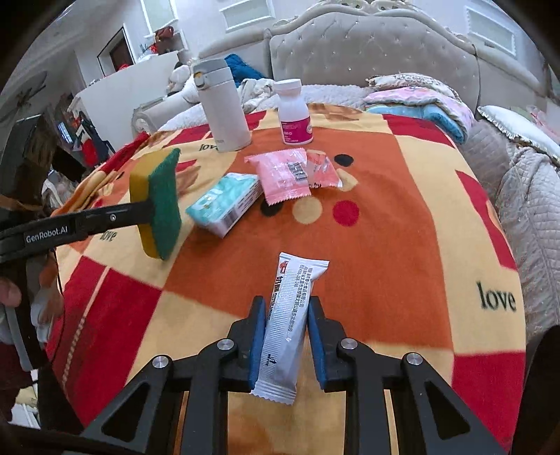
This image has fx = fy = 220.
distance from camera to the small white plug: No small white plug in view
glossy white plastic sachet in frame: True
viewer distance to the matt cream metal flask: 27.9cm
